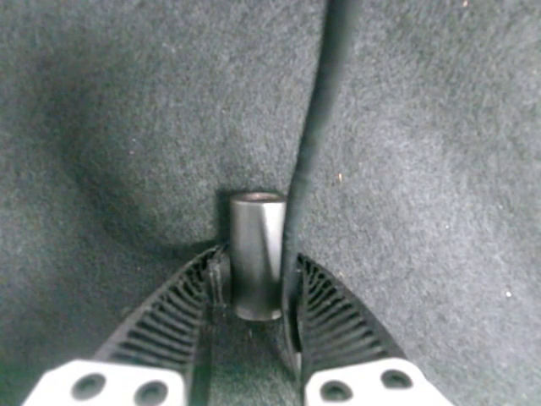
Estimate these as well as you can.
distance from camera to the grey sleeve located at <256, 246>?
approx. 4.7 in
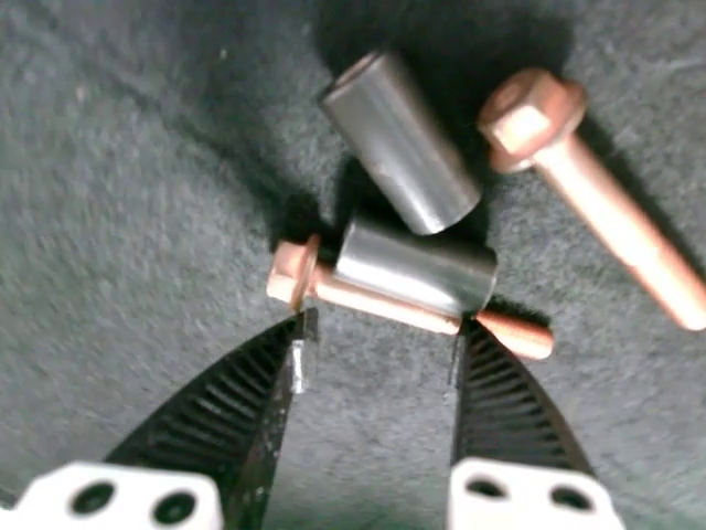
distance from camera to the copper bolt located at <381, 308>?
approx. 5.1 in
